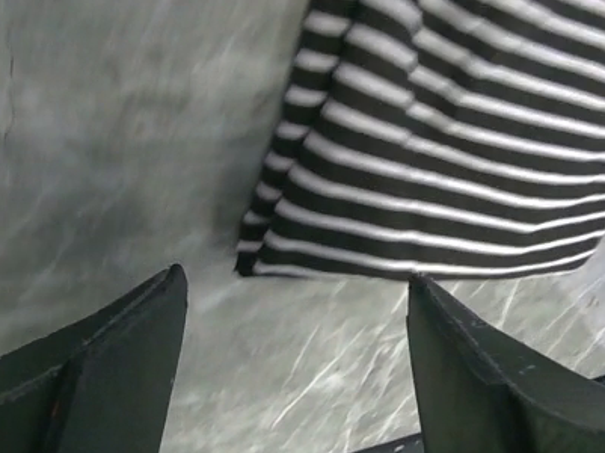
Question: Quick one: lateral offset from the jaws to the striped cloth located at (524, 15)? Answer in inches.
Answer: 2.6in to the right

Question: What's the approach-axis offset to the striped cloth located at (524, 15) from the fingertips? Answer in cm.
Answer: 7.4cm

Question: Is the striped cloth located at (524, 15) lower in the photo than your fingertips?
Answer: no

